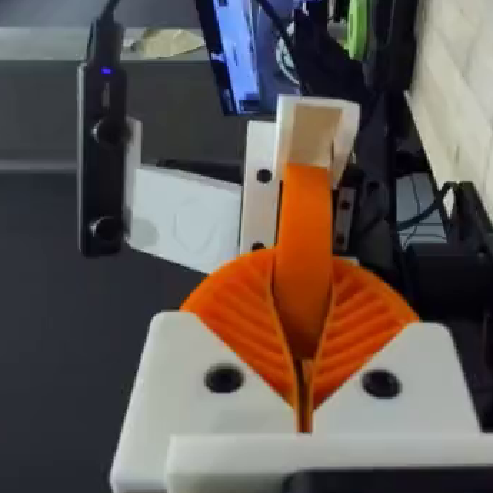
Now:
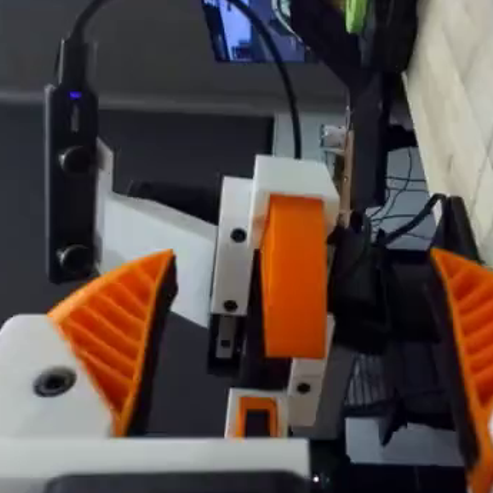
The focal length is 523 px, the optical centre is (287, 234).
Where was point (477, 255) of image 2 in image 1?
[492, 228]
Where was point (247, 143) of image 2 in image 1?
hidden
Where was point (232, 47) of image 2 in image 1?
[239, 101]
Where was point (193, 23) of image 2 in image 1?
[202, 88]
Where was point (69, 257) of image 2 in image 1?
[99, 228]
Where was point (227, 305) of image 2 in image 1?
[254, 247]
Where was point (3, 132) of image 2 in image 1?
[19, 198]
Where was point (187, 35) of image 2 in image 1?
[196, 98]
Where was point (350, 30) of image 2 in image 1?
[353, 57]
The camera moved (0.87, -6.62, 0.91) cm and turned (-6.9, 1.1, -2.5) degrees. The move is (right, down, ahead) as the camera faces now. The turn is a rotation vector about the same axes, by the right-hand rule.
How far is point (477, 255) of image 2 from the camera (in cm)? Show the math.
Same point in image 1: (492, 228)
Lens distortion: small
With the camera's turn undone = (492, 228) rotated by (6.9, -1.1, 2.5) degrees = (483, 174)
Shift in y = 174 - 255 = -81 px
Pixels from centre = 174 - 234 = -60 px
Depth = (focal length · move down - pixels from centre · move ahead) / shift = (523 · (-6.62) - (-60) · 0.91) / (-81) = (-3462.26 - (-54.6)) / (-81) = -3407.66 / (-81) = 42.1 cm
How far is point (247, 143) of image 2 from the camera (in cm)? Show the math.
Same point in image 1: hidden, so can't triangulate
Estimated depth ≈ 322.2 cm
